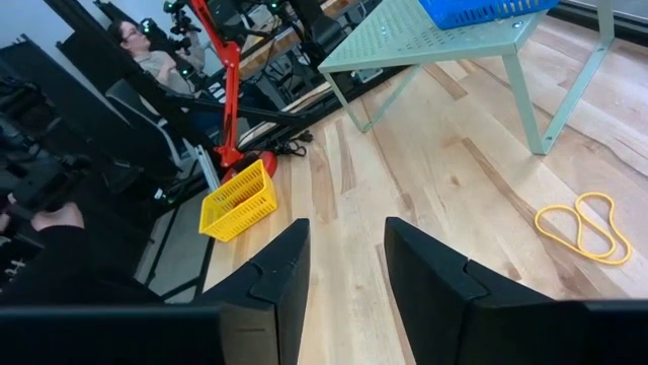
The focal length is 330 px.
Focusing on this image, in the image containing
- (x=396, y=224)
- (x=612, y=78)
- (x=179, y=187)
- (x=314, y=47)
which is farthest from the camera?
(x=179, y=187)

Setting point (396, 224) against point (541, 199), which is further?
point (541, 199)

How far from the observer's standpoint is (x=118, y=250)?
2804 mm

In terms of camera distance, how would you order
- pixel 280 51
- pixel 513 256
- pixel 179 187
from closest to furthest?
pixel 513 256, pixel 179 187, pixel 280 51

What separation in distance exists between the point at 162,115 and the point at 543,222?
726 mm

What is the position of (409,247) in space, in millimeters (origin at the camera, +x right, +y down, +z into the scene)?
(22, 17, 84)

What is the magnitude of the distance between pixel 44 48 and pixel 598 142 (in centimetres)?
399.1

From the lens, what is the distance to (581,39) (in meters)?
0.477

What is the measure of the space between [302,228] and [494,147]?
41.5cm

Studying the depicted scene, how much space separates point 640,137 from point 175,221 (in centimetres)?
334.1

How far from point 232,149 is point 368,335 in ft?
1.680

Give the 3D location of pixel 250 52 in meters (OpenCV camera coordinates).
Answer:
(-0.391, -0.702, 1.794)

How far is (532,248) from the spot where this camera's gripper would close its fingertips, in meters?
0.297

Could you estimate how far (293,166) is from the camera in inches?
27.34

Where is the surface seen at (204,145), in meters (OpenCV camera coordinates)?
(-0.280, -0.084, 0.781)

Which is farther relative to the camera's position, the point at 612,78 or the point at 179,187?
the point at 179,187

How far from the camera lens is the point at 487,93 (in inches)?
20.14

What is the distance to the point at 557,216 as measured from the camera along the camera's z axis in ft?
1.090

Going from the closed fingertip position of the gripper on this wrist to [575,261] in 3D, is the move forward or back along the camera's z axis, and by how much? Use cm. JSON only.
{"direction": "forward", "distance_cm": 18.9}

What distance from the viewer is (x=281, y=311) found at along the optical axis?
0.062m

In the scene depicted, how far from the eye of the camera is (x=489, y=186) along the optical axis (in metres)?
0.400

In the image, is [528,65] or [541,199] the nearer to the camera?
[541,199]

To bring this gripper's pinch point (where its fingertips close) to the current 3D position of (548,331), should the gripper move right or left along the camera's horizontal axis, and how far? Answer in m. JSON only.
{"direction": "right", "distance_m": 0.018}

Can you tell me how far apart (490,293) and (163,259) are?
10.234 ft

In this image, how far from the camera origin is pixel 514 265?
12.76 inches

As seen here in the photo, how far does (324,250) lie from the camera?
482 mm

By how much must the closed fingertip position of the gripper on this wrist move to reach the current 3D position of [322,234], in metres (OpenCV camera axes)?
(-0.010, 0.063, 0.397)
